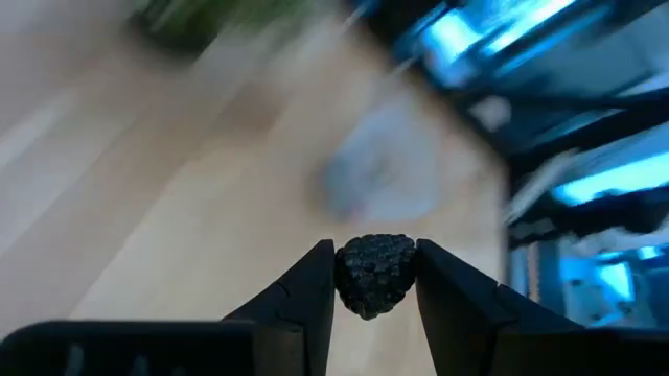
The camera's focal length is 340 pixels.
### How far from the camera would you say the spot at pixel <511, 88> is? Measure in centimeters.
Its depth is about 53.6 cm.

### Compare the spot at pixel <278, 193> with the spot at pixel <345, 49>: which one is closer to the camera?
Should be the spot at pixel <278, 193>.

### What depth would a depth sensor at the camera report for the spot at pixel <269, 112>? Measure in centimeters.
About 34.6 cm from the camera.

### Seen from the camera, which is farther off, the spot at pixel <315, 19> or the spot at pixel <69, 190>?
The spot at pixel <315, 19> is deeper.

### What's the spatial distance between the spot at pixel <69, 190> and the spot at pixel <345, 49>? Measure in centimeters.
roughly 36.3 cm

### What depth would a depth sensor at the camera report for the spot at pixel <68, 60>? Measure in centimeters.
Roughly 24.4 cm from the viewpoint.

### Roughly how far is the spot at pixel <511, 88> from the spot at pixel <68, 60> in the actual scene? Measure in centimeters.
My estimate is 56.1 cm.

